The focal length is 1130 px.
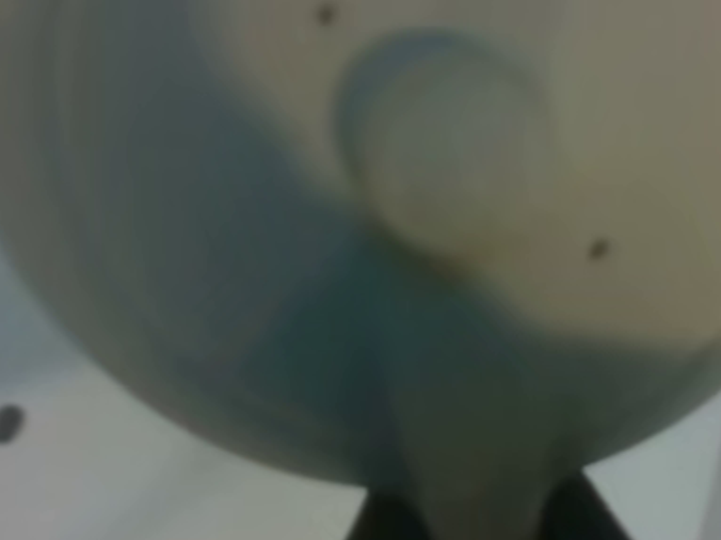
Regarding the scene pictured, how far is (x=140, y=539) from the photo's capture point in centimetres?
23.0

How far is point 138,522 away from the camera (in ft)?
0.746

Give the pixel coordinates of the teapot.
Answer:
[430, 68]

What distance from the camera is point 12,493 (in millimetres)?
202

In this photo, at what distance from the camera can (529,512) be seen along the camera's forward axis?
4.25 inches
